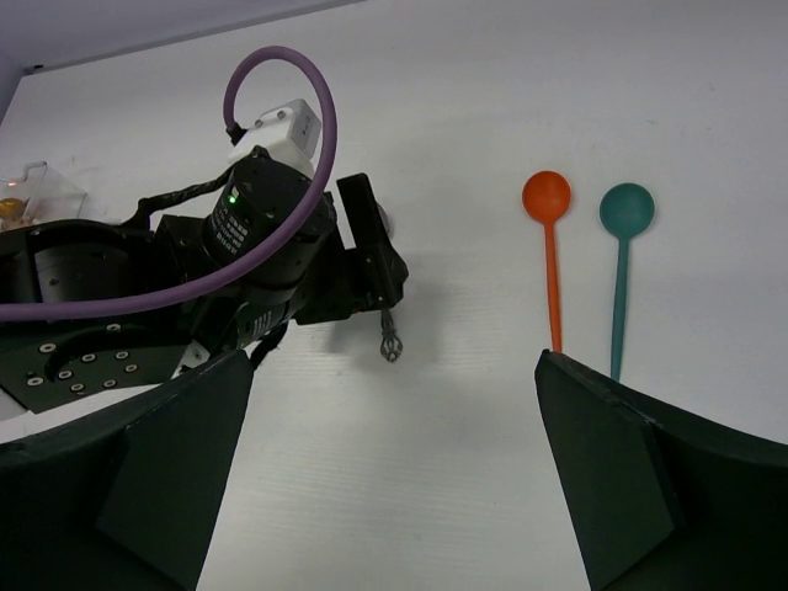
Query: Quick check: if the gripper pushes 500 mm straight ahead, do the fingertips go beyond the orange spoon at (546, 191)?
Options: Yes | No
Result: Yes
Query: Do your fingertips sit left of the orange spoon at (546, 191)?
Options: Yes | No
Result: Yes
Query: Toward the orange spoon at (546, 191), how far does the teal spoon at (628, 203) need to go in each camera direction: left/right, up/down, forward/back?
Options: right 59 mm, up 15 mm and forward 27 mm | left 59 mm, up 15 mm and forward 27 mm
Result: left 59 mm, up 15 mm and forward 27 mm
